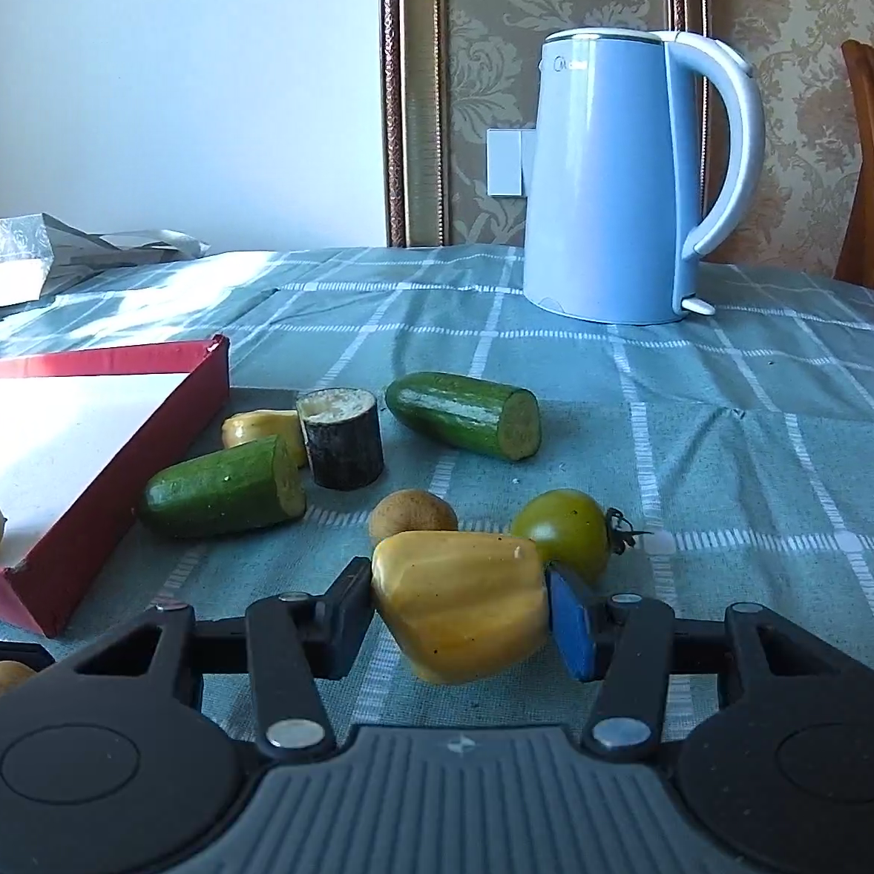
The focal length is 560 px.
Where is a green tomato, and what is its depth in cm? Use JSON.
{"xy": [569, 527], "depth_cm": 16.8}
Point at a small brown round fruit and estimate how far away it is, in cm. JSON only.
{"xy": [12, 671], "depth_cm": 11.4}
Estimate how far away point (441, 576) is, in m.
0.121
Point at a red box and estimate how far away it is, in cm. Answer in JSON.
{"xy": [83, 534], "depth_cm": 17.5}
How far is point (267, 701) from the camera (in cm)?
6.2
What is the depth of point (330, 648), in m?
0.091
